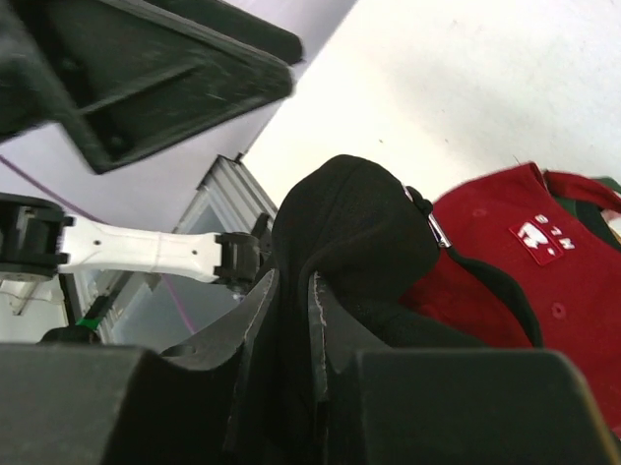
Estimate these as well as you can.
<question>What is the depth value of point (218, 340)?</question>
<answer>8.2 cm</answer>
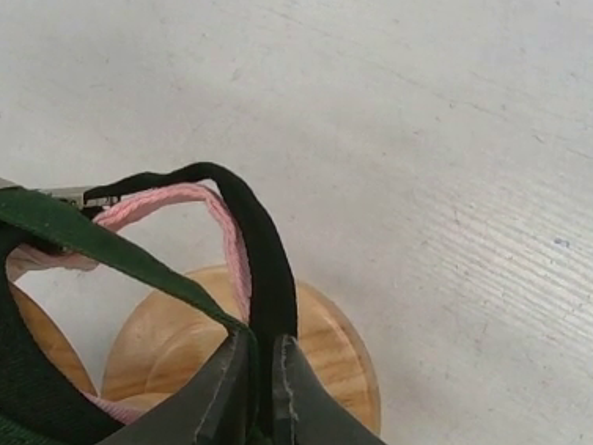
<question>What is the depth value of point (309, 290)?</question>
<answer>32.2 cm</answer>
